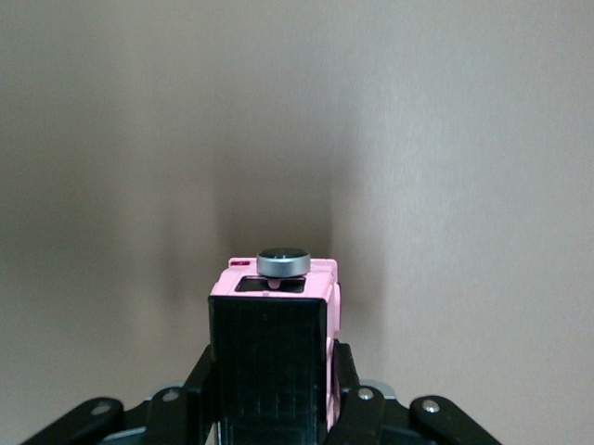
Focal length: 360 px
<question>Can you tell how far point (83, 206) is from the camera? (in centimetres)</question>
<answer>Estimated at 19.0cm.</answer>
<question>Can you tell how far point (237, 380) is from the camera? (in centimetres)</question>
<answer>Estimated at 12.4cm.</answer>
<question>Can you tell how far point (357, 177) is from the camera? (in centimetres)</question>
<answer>Estimated at 17.6cm.</answer>
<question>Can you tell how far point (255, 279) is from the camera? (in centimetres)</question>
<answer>Estimated at 13.2cm.</answer>
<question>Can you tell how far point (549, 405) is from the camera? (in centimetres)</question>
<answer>Estimated at 18.1cm.</answer>
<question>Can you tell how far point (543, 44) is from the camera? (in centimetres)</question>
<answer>Estimated at 16.1cm.</answer>
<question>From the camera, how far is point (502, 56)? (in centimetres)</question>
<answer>Depth: 16.3cm.</answer>
